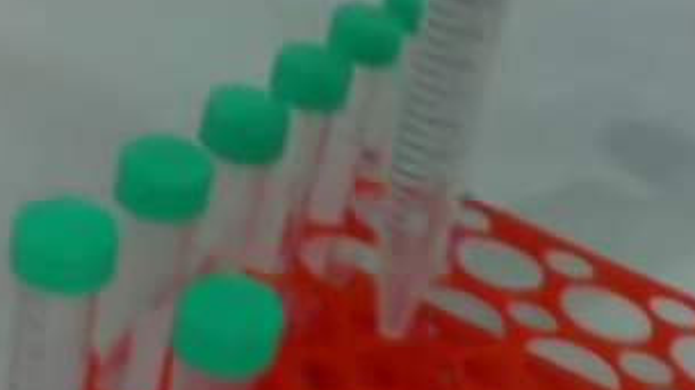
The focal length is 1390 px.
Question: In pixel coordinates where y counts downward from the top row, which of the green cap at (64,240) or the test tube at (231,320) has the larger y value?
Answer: the test tube

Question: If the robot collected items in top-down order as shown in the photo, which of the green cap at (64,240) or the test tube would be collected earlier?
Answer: the green cap

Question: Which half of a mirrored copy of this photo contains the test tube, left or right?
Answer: right

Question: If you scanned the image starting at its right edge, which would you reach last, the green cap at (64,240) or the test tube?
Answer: the green cap

